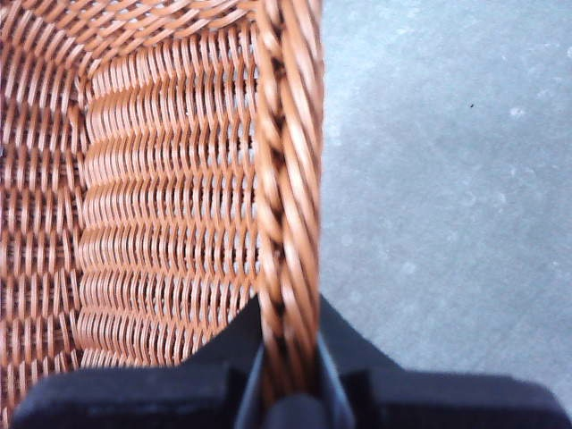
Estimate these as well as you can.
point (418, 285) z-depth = 35.5 cm.
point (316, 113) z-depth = 9.1 cm.
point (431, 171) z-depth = 38.8 cm.
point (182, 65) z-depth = 21.1 cm.
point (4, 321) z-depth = 21.6 cm.
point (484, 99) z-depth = 40.0 cm.
